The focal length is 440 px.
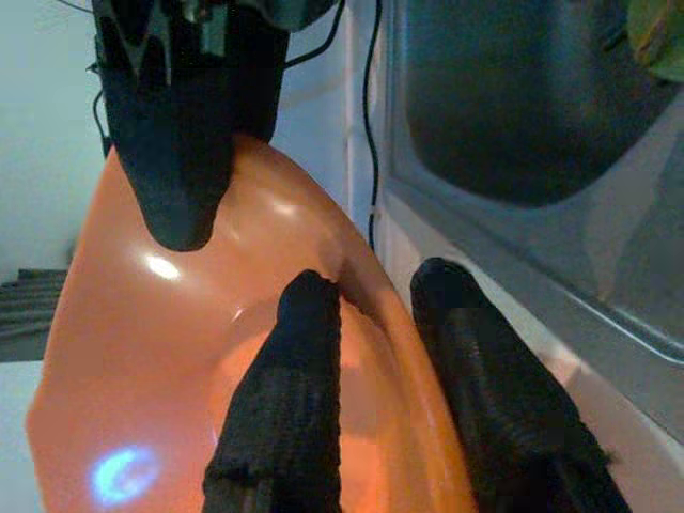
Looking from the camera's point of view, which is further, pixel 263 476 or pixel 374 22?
pixel 374 22

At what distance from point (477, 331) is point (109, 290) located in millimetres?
176

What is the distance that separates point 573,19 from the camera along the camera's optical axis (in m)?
0.388

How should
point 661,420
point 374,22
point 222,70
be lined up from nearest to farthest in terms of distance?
point 222,70 → point 661,420 → point 374,22

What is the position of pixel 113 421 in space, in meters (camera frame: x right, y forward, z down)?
(-0.110, 0.202, 0.077)

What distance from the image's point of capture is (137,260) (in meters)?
0.189

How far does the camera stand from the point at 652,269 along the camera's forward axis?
11.0cm

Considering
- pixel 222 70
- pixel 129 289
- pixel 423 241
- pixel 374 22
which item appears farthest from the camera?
pixel 374 22

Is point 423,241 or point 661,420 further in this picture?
point 423,241

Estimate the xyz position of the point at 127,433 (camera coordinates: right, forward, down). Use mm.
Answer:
(-103, 202, 83)

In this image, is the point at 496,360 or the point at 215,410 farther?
the point at 215,410

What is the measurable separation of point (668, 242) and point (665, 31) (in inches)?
10.67

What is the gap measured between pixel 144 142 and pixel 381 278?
58mm

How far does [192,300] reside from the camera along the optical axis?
192mm

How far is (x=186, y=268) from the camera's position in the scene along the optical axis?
18.8cm

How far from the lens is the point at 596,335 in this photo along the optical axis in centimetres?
13.1

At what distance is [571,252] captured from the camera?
0.477 feet

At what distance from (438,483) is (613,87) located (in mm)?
381

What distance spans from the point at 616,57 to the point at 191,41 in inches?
15.10

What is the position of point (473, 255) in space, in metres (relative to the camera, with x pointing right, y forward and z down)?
(0.071, 0.234, -0.001)

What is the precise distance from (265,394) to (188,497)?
0.173 m

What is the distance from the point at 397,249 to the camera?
45.1cm

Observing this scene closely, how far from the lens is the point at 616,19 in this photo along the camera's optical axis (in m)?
0.346
